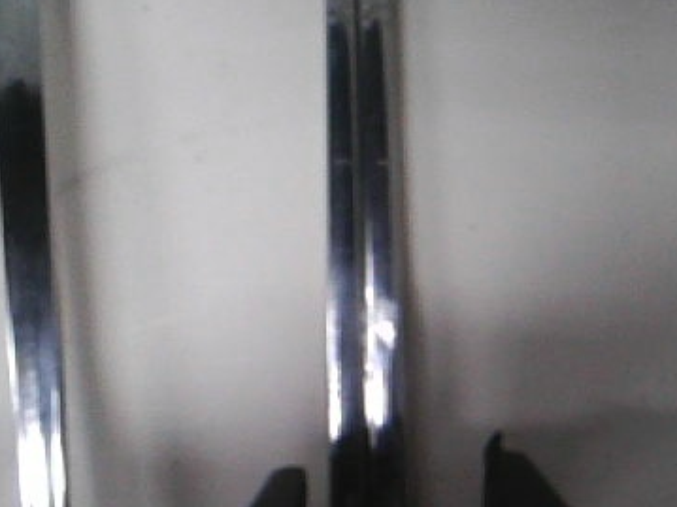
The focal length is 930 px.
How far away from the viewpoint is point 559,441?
12.5 centimetres

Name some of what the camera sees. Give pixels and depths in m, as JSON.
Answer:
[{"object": "fork handle", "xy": [21, 223], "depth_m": 0.131}, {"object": "chopsticks", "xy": [364, 223], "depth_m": 0.125}]

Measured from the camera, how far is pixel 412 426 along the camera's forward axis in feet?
0.420

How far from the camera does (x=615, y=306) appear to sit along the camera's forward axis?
12.3cm

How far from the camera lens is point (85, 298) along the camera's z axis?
5.23 inches

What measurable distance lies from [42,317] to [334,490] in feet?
0.154

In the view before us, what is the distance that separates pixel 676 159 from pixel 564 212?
0.016 metres

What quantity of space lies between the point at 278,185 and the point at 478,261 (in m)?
0.029

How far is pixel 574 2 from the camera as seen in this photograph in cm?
12.1

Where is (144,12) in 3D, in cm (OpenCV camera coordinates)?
(-2.6, -3.3, 12.9)

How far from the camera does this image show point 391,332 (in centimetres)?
12.6

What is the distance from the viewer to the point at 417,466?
12.8cm

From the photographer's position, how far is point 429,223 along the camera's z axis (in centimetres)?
12.6

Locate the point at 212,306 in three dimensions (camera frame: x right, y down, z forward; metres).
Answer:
(-0.018, 0.007, 0.130)

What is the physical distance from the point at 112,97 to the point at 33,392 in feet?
0.140
